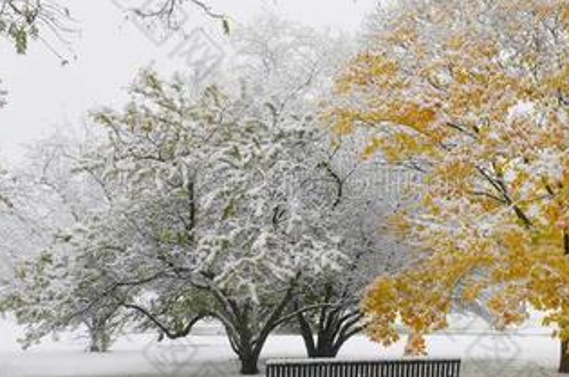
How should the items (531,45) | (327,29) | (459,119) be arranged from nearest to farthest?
(459,119)
(531,45)
(327,29)

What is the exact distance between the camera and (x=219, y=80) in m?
26.5

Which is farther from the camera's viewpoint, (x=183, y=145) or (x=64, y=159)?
(x=64, y=159)

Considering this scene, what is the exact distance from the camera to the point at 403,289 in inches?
656

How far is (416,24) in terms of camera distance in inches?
761

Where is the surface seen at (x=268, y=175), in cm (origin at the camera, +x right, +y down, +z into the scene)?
(-33, -26, 1751)

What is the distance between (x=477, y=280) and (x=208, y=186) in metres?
6.14

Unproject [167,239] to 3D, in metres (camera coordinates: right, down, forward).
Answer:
(-2.58, 1.11, 18.77)

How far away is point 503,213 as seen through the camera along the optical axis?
1559 centimetres

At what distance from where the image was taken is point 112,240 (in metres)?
18.2

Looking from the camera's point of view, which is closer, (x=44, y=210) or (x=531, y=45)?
(x=531, y=45)

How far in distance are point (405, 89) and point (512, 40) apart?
4460 mm

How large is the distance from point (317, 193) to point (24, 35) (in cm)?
1295

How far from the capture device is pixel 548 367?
20.7 m

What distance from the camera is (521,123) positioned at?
1487 centimetres

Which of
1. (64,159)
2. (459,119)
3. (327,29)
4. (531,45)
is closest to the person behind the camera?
(459,119)

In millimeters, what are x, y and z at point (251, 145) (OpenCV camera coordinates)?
(-669, -900, 17562)

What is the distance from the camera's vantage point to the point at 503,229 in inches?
588

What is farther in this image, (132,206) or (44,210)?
(44,210)

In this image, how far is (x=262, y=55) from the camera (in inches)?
1107

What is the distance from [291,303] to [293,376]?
30.1ft

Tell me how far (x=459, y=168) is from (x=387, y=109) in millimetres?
1782

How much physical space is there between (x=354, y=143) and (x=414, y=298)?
14.7 ft
